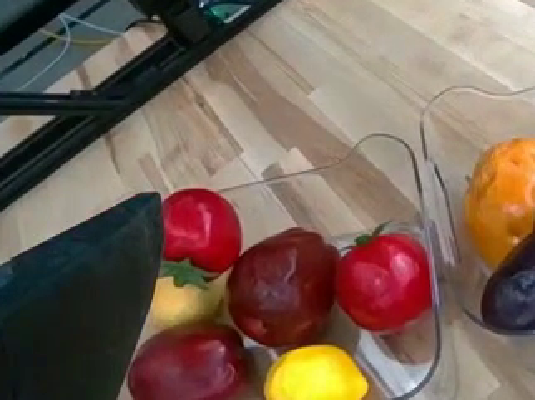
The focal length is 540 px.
Before I do anything, I need to know how wide the red tomato near (382, 276) is. Answer in a sentence.
That'd be about 0.061 m.

